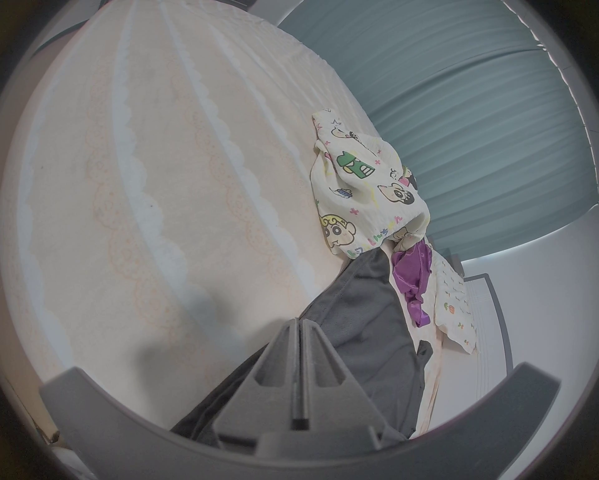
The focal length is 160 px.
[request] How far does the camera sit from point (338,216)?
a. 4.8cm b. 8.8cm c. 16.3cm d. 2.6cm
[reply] c. 16.3cm
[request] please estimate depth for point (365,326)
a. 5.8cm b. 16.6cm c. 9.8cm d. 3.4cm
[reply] b. 16.6cm
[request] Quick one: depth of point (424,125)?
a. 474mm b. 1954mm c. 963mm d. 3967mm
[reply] c. 963mm
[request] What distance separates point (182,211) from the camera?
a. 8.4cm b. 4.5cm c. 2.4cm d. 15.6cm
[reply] a. 8.4cm
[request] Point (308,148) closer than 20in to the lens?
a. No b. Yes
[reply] b. Yes
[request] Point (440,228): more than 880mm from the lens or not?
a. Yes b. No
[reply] a. Yes
